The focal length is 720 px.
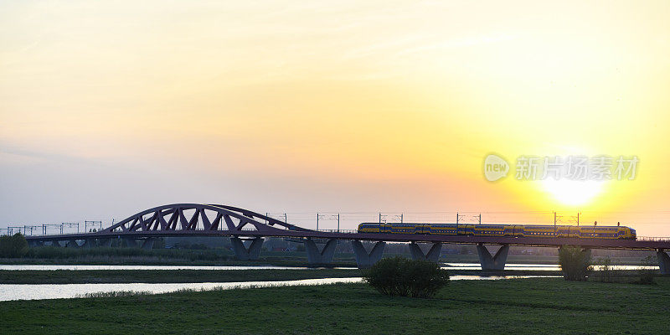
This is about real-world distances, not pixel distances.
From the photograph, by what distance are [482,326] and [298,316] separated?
36.8ft

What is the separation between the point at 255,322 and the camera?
4172 centimetres

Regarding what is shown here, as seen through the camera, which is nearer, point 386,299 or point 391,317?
point 391,317

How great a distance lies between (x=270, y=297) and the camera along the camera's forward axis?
187 ft

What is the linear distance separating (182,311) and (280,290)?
18780 millimetres

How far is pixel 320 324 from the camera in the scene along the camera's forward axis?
41.2 m

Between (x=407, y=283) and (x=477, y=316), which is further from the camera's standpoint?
(x=407, y=283)

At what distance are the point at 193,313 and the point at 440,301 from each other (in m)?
20.1

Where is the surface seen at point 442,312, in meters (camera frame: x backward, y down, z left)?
(-47.88, 9.64, -7.14)

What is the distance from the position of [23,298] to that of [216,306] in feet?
64.6

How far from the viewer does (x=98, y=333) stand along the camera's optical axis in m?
36.2

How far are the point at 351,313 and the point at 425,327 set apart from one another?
750 cm

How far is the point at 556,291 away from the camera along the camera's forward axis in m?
69.0

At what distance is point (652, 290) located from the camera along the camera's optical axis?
7119cm

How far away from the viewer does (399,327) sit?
133 ft

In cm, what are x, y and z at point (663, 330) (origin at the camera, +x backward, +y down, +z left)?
(-3975, 898, -1811)

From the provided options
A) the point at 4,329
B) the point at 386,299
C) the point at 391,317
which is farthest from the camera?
the point at 386,299

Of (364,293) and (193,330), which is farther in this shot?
(364,293)

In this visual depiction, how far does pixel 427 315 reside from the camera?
46.1m

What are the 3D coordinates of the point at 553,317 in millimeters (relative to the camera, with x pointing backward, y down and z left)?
(-45844, 9553, -13864)

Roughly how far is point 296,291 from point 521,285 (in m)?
27.6

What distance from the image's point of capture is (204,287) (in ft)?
242

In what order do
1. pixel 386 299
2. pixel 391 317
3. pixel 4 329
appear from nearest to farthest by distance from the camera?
pixel 4 329 → pixel 391 317 → pixel 386 299
